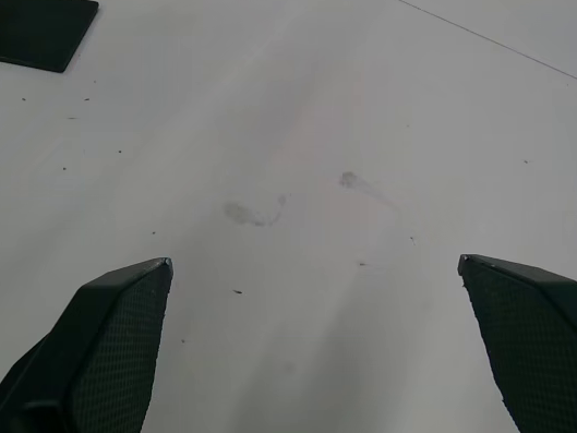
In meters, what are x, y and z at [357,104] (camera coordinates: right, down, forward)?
(0.035, -0.057, 0.220)

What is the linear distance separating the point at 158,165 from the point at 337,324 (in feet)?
0.325

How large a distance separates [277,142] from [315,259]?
0.061 meters

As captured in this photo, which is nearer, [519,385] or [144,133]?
[519,385]

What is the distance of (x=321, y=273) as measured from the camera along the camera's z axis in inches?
6.57

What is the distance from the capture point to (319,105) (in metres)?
0.215

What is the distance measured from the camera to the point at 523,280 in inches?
3.12

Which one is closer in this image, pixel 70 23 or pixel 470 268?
pixel 470 268

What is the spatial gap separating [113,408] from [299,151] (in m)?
0.149

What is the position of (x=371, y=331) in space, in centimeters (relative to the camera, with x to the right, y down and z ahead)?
(3.0, 4.2, 15.6)

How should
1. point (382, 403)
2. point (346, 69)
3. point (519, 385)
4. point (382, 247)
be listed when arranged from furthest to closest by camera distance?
point (346, 69) → point (382, 247) → point (382, 403) → point (519, 385)

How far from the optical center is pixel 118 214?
16.5 cm

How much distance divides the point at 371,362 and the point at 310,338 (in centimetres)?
2.3

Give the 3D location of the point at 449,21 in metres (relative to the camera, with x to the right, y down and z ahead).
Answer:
(0.102, -0.124, 0.274)

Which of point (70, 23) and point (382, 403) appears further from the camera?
point (70, 23)

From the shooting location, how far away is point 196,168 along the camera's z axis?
184mm

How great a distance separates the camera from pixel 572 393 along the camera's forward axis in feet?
0.217

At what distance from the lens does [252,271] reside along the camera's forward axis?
162 millimetres

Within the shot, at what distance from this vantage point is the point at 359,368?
149 millimetres

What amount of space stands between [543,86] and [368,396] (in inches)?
8.41

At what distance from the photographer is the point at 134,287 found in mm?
77

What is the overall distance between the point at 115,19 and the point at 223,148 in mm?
104

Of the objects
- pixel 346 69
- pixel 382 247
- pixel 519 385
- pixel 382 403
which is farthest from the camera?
pixel 346 69
